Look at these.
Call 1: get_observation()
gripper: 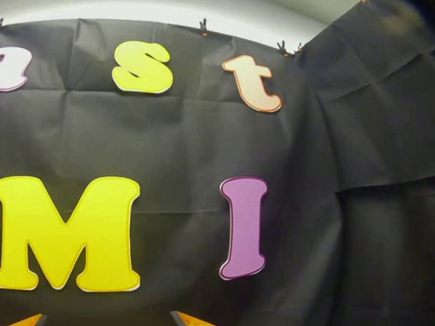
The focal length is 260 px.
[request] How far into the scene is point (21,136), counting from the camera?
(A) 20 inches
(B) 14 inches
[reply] A
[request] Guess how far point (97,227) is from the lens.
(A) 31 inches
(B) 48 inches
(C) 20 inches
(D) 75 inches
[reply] C
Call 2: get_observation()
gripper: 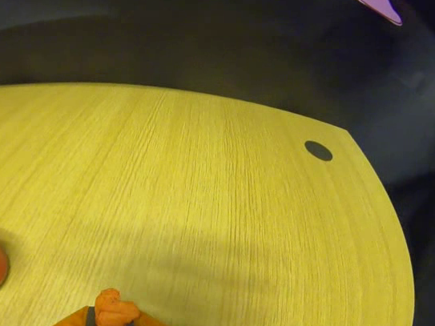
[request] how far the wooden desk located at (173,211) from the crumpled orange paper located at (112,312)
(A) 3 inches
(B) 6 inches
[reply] B
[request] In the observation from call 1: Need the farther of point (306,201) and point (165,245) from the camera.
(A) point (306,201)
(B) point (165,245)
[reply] A
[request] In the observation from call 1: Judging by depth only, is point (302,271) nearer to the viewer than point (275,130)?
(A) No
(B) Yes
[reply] B
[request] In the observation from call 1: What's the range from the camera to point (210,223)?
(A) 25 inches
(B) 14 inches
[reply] A
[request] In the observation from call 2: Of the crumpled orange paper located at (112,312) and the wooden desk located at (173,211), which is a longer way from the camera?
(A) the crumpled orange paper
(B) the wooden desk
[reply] B
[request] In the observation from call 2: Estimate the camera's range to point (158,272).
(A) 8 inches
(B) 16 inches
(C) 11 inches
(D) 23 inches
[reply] A
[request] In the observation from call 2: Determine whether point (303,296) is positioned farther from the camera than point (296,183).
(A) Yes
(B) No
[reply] B
